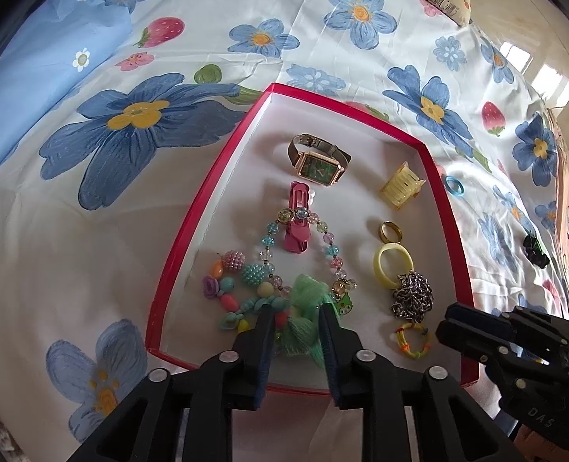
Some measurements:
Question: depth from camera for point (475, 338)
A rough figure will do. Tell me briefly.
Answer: Point (475, 338) appears at a camera distance of 97 mm.

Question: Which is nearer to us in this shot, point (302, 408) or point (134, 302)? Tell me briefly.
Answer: Between point (302, 408) and point (134, 302), the one closer to the camera is point (302, 408).

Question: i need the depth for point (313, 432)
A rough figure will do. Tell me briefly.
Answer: The range from the camera to point (313, 432) is 95 mm.

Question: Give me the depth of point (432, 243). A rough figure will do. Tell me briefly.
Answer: Point (432, 243) has a depth from the camera of 200 mm.

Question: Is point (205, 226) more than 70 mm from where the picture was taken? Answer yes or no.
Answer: Yes.

